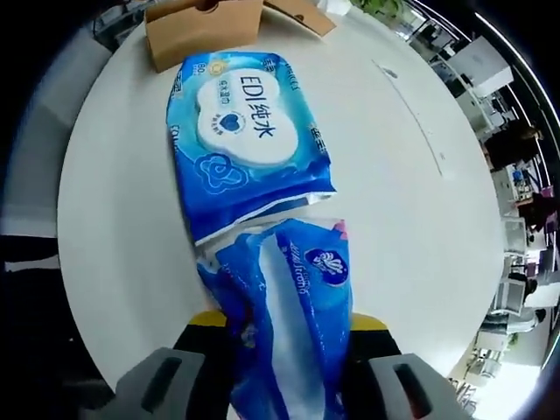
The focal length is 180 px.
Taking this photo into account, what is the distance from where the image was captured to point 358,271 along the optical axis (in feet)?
0.53

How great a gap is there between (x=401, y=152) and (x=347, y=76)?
5.69 inches

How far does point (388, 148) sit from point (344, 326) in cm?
21.8

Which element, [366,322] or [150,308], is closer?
[366,322]

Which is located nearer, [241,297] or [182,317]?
[241,297]

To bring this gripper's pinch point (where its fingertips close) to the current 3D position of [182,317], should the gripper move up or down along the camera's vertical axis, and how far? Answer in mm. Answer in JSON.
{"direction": "down", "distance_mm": 19}

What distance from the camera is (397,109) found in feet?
0.73

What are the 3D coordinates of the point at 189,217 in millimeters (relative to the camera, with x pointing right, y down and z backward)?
(-57, -5, -97)

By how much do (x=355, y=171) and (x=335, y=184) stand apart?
0.103ft

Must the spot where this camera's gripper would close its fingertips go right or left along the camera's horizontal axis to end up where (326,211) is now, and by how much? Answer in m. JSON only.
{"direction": "right", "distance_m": 0.023}

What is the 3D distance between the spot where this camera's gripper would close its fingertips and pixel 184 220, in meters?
0.11

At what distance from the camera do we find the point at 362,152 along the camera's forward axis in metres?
0.18

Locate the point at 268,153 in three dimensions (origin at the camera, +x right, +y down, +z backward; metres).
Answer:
(-0.013, -0.048, -0.117)

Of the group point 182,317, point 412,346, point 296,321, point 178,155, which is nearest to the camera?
point 296,321

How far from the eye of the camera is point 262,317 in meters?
0.06

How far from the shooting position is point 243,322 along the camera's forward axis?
0.07 m

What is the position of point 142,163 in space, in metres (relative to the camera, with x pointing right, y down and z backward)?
(-0.135, -0.058, -0.126)

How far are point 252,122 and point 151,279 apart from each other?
14.6cm

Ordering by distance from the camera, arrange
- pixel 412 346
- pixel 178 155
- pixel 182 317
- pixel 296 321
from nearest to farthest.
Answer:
pixel 296 321 → pixel 178 155 → pixel 182 317 → pixel 412 346

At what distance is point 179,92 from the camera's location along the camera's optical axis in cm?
10.8

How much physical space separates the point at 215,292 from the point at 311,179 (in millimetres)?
90

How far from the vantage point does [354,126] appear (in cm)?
18.7

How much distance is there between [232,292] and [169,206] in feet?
0.32

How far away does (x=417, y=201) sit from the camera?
0.646 ft

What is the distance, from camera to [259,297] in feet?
0.22

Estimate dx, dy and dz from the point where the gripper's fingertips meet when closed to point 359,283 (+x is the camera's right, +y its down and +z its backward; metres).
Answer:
(0.056, 0.000, -0.033)

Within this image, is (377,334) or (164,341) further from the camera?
(164,341)
